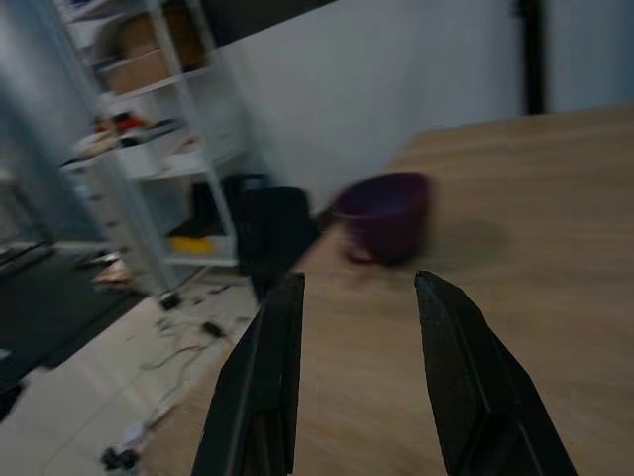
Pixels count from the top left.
Prompt: what is distance of the spot at (534, 44) to the camera
Write numbers in words.
Response: Thirty-four inches

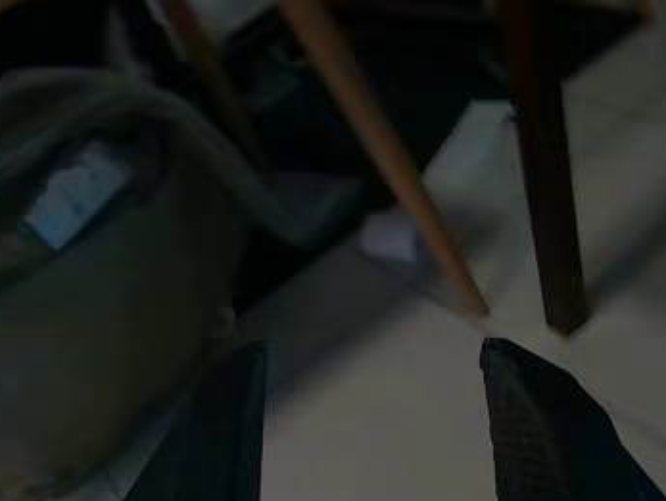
Prompt: what is distance of the spot at (189, 192) to the camera
Write numbers in words.
Response: Forty-two inches

